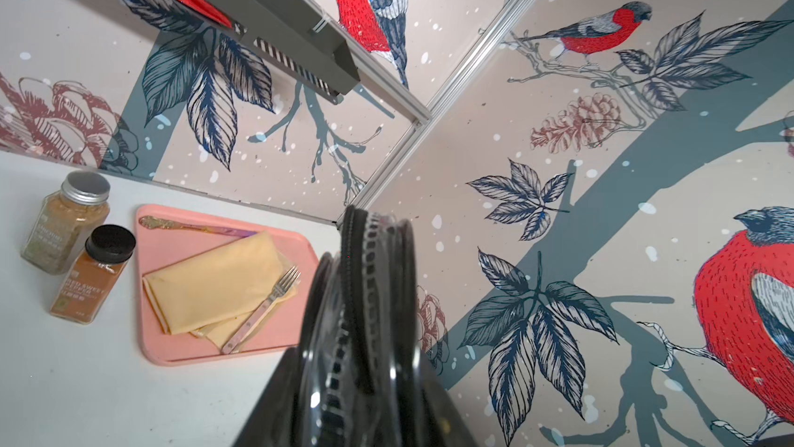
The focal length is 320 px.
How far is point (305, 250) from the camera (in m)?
0.755
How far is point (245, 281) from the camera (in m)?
0.552
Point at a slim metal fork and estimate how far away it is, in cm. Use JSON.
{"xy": [289, 277], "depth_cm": 62.1}
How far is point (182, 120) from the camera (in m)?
0.604
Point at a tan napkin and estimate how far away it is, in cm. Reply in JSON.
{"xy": [214, 287], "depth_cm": 50.1}
